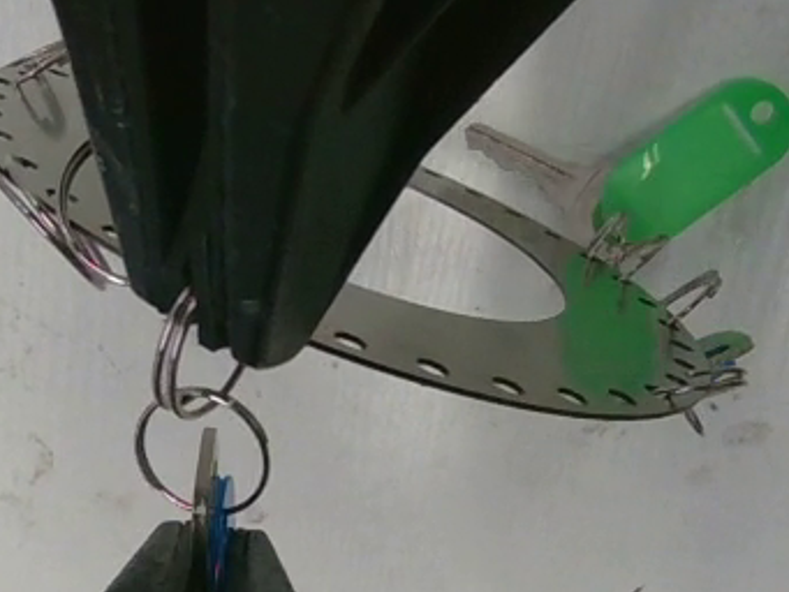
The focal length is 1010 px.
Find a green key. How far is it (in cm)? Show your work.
Position in the image: (699, 156)
Endpoints: (664, 123), (721, 202)
Size in pixels = √((721 - 664)² + (202 - 123)²) = 97 px
Actual size ≈ 2.4 cm
Distance = focal length × actual size / size in pixels = 1010 × 2.4 / 97 = 25.0 cm
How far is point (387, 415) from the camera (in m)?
0.295
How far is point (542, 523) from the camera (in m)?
0.292
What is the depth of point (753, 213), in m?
0.245
